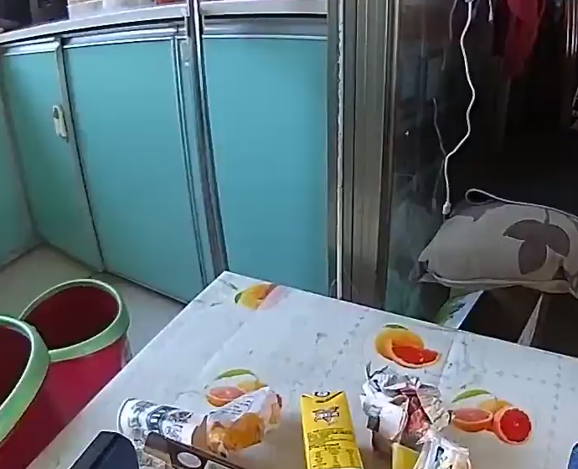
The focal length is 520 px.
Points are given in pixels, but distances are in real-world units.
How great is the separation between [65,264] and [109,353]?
32.88 inches

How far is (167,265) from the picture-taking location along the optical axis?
50.90 inches

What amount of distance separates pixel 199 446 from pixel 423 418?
18.1cm

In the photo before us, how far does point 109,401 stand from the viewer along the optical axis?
479 millimetres

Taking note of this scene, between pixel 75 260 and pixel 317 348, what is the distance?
1.299 metres

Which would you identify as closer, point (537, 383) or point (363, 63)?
point (537, 383)

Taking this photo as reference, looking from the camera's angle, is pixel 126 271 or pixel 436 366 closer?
pixel 436 366

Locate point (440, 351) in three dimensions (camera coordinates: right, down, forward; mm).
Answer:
(157, 121, 513)

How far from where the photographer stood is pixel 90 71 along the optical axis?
3.773 feet

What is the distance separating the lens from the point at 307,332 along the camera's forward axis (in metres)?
0.554

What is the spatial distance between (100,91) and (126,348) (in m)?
0.614

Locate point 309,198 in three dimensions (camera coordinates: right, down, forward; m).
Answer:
(0.037, -0.065, 0.940)

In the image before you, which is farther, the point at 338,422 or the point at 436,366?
the point at 436,366

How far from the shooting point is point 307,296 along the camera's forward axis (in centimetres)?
61.5

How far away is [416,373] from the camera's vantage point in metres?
0.489

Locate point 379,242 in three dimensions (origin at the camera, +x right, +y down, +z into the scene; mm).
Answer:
(107, 9, 609)

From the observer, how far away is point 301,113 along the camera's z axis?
2.855 feet

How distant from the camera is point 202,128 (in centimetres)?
81.5

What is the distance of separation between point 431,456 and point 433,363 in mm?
187

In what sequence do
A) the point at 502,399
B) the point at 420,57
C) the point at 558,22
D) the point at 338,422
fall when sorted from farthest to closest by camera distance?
the point at 558,22
the point at 420,57
the point at 502,399
the point at 338,422

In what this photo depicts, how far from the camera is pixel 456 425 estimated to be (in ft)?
1.393

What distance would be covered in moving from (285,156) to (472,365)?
0.552 metres

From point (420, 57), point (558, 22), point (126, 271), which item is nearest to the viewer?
point (420, 57)
